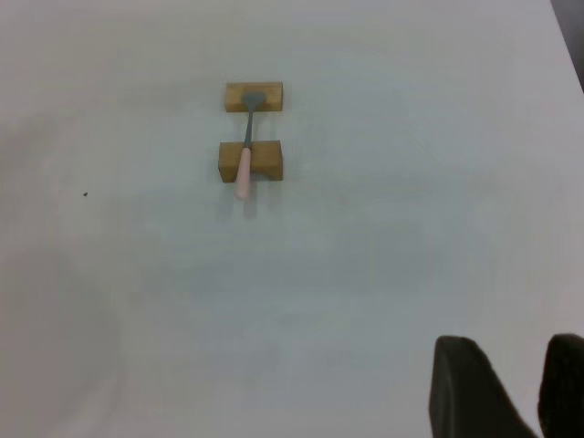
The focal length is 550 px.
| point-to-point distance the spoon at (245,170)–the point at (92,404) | 23.9 centimeters |
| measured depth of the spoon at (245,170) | 51.9 centimeters |
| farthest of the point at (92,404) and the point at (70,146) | The point at (70,146) |
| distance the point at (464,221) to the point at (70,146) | 40.0 centimeters |
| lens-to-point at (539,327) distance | 45.9 centimeters |
